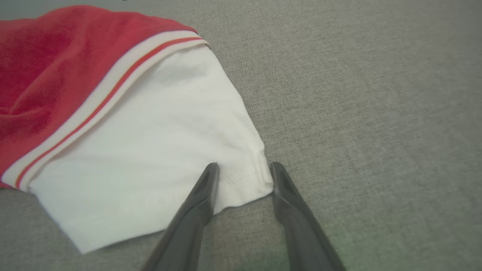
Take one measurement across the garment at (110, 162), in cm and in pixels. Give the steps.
Real size ≈ 12.9 cm
Opposite edges: (38, 197), (241, 99)
Apparent size = √((241 - 38)² + (197 - 99)²) = 225 px
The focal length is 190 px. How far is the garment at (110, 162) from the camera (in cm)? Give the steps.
Depth = focal length × real size / apparent size = 190 × 12.9 / 225 = 10.9 cm
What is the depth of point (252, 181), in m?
0.098
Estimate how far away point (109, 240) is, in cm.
9.0
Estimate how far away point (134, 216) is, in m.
0.095
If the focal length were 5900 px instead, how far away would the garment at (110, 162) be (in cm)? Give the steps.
Depth = focal length × real size / apparent size = 5900 × 12.9 / 225 = 338.3 cm
